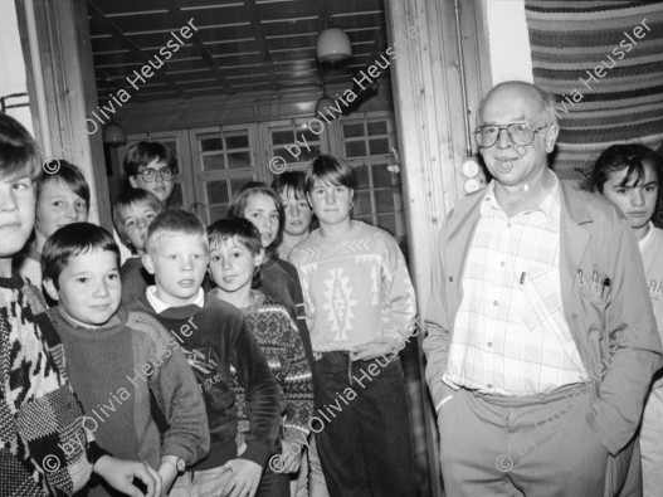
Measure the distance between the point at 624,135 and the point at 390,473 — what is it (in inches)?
82.4

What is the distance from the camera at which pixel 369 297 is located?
263cm

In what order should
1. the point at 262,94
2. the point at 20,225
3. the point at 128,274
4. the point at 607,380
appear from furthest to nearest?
the point at 262,94 > the point at 128,274 > the point at 607,380 > the point at 20,225

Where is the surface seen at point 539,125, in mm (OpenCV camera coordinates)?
(749, -445, 1794)

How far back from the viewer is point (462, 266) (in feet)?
6.42

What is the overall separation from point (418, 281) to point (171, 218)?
1254 mm

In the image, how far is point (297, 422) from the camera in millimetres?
2153

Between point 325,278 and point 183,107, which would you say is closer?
point 325,278

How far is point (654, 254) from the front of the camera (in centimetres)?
221

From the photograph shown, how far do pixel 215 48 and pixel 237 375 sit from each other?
6.07m

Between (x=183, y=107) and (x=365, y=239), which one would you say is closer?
(x=365, y=239)

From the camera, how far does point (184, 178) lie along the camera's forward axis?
9932 mm

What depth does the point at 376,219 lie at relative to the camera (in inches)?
395

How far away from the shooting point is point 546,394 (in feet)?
5.67

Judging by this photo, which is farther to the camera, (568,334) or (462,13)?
(462,13)

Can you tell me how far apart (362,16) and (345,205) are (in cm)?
434

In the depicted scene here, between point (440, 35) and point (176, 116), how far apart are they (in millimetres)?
8157

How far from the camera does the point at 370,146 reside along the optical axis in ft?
32.7

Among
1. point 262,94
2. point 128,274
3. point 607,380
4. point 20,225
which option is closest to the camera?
point 20,225

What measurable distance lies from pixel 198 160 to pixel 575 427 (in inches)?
365

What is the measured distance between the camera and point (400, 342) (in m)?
2.56

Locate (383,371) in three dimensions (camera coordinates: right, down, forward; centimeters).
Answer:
(26, 63, 257)

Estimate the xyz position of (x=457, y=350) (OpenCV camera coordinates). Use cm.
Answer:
(48, 39, 191)
